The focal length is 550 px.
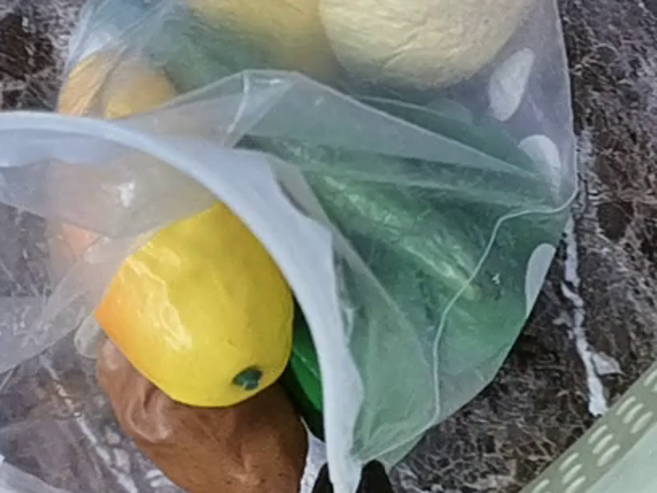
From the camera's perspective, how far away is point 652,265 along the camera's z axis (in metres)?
0.20

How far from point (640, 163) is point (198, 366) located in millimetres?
186

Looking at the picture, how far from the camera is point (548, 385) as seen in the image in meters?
0.21

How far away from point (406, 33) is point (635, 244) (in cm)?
12.4

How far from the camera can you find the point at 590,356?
0.667ft

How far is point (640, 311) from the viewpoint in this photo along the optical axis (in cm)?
19.8

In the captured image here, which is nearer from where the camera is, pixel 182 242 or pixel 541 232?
pixel 182 242

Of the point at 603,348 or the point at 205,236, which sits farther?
the point at 603,348

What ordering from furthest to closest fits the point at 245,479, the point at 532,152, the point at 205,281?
the point at 532,152
the point at 245,479
the point at 205,281

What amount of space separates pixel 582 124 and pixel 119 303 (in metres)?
0.19

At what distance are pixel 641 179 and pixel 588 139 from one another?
0.093 feet

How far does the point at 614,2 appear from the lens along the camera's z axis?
0.682 feet

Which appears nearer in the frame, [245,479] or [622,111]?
[245,479]

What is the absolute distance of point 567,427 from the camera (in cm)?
20.3

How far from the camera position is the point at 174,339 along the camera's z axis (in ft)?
0.42

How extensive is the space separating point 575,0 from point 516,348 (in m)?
0.16

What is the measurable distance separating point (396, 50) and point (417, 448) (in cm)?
16.0

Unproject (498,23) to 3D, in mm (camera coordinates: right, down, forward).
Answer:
(60, -79, 178)

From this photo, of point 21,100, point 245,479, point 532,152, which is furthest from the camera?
point 21,100

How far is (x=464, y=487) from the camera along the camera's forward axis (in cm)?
21.5

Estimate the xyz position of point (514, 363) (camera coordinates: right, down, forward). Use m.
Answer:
(0.075, 0.048, 0.213)

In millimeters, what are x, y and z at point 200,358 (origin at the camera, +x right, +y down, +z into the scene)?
(-31, 27, 130)

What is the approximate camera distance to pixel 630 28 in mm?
205
